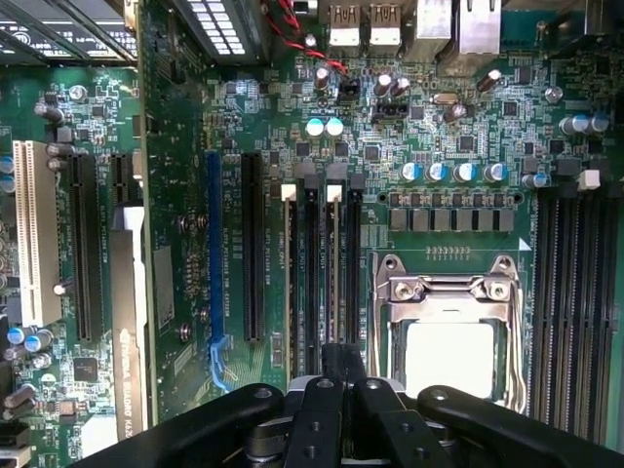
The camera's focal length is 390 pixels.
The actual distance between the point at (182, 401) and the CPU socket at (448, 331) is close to 4.9 inches.
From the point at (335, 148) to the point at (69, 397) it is 7.2 inches.
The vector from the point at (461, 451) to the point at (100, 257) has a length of 6.9 inches.
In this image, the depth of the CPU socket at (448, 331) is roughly 7.3 inches.
